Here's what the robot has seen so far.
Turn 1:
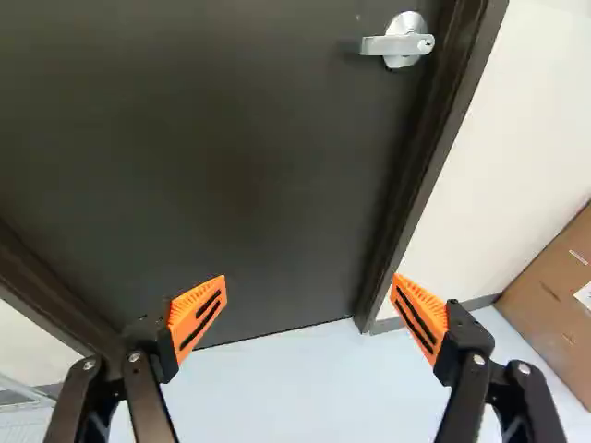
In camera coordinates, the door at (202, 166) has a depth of 457 mm.
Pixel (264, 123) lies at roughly 427 mm from the camera.
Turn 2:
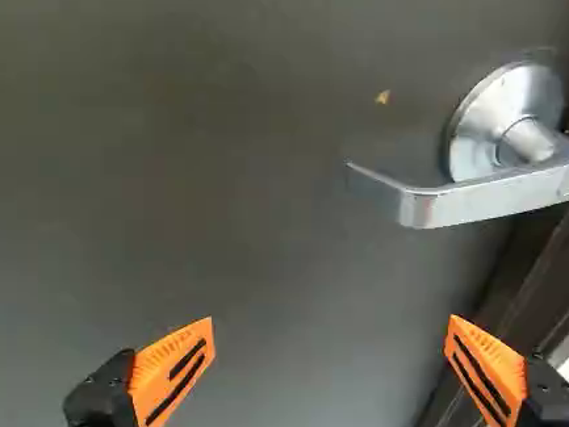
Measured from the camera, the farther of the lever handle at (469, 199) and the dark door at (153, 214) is the dark door.
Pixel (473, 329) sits 143 mm from the camera.
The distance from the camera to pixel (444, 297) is 318 mm.
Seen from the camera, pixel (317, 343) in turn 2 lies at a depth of 313 mm.
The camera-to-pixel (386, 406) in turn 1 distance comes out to 765 mm.
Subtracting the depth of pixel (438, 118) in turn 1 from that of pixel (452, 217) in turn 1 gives 202 mm.
